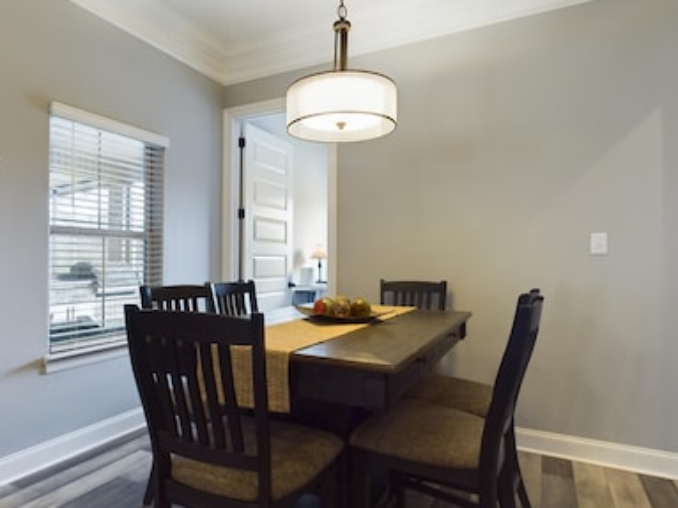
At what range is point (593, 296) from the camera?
9.05 feet

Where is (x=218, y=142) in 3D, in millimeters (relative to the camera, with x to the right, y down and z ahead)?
(-998, -910, 3725)

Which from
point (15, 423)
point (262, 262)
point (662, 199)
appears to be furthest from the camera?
point (262, 262)

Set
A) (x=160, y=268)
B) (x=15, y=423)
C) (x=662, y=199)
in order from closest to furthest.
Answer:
1. (x=15, y=423)
2. (x=662, y=199)
3. (x=160, y=268)

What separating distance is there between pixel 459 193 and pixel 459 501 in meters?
1.84

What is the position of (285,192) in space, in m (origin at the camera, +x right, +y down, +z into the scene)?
(-0.54, -0.60, 4.50)

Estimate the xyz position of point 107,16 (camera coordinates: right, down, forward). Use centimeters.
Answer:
(-141, -143, 267)

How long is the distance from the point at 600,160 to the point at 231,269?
259cm

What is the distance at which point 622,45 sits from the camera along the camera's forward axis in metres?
2.71

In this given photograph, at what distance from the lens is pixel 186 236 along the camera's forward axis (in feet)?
11.0

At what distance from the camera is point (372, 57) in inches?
130

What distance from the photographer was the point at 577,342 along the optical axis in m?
2.79

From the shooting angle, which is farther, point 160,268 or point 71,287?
point 160,268

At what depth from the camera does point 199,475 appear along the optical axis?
4.24 feet

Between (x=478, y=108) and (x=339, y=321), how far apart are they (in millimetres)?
1697

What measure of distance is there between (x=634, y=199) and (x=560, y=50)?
0.93m

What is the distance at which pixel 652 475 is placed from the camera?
8.63ft

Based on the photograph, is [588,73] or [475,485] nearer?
[475,485]

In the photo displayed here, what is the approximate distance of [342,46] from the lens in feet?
6.79

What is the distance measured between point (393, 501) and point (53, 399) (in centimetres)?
183

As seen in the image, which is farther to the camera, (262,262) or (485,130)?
(262,262)

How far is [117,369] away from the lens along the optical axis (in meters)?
2.82

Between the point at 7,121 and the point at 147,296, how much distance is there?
1.18 meters
